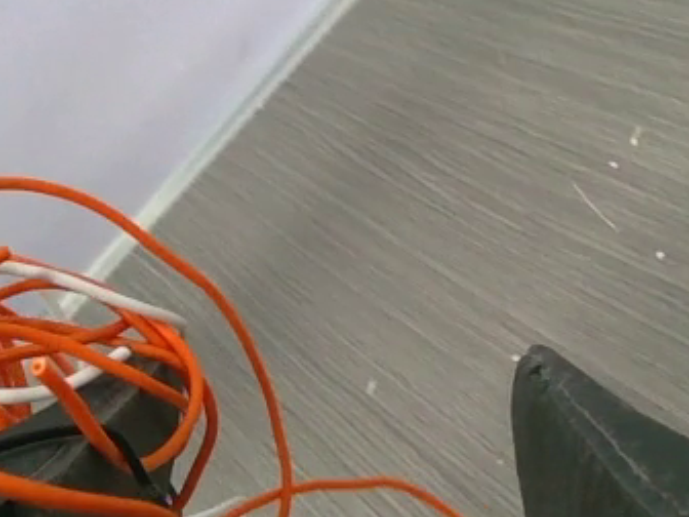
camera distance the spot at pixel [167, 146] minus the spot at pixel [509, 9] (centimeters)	15.8
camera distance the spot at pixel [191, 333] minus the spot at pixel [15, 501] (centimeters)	40.7
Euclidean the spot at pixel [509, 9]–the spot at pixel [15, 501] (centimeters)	46.3
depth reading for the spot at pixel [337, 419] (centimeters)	40.5
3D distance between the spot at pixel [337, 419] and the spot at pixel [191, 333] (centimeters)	12.1
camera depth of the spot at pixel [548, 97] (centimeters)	44.6
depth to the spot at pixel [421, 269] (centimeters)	42.8
